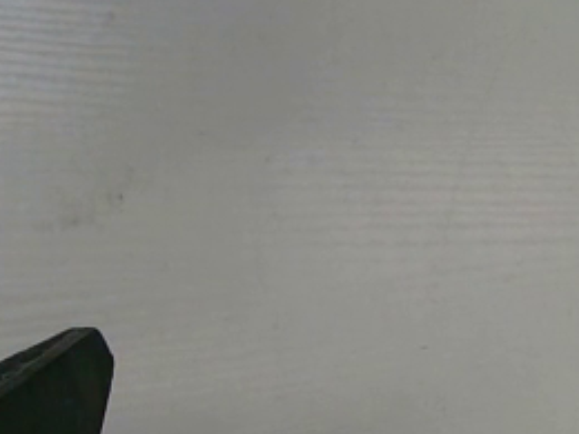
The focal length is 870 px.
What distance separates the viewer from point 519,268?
349 mm

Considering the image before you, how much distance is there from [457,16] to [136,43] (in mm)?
125

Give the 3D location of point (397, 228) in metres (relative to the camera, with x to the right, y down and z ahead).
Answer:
(0.042, 0.004, 0.333)

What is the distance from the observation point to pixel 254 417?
316 millimetres

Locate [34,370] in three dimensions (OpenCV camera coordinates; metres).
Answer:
(-0.035, 0.022, 0.126)

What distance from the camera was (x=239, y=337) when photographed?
1.033 ft

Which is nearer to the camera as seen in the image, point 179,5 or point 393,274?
point 179,5

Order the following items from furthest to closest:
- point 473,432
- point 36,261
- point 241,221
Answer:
point 473,432 → point 241,221 → point 36,261

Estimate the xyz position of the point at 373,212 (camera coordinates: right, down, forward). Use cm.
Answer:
(3.2, -0.2, 33.1)

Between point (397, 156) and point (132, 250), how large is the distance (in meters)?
0.105

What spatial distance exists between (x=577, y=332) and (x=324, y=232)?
0.121 metres

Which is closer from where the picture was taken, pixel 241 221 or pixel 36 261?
pixel 36 261

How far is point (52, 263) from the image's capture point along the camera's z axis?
11.71 inches

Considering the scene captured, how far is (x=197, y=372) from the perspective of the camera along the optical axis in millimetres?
310

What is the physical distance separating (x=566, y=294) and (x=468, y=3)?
126 mm

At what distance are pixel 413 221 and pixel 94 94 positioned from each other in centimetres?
12.5

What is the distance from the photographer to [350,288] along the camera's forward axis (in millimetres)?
328

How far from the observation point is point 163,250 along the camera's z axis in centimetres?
30.8

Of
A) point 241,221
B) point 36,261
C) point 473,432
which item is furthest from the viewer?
point 473,432

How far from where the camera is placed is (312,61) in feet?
1.066

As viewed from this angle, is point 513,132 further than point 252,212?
Yes

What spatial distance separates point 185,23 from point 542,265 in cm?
17.0

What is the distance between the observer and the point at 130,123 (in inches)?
12.03
